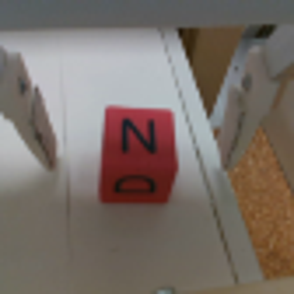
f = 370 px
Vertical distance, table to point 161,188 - 1.6 cm
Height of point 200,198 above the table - 0.0 cm
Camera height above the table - 16.9 cm
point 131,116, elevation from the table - 3.4 cm
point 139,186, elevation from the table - 1.7 cm
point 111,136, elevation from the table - 3.5 cm
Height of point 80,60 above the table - 0.0 cm
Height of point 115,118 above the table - 3.4 cm
